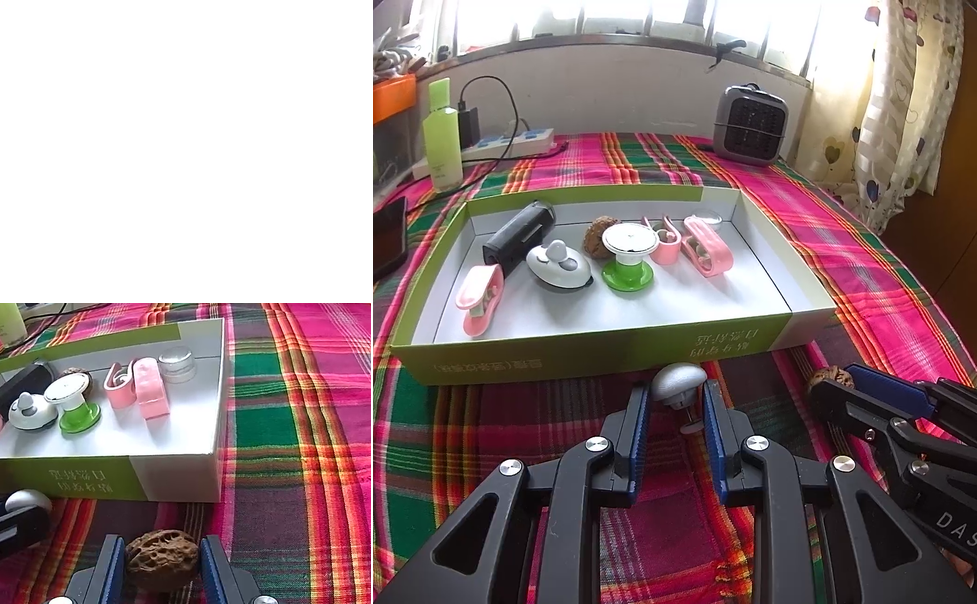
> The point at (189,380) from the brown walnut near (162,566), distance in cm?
15.9 cm or so.
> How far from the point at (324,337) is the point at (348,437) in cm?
~13.4 cm
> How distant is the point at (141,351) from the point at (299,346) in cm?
Looks like 13.5 cm.
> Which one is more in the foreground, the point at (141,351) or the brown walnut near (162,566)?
It looks like the brown walnut near (162,566) is nearer.
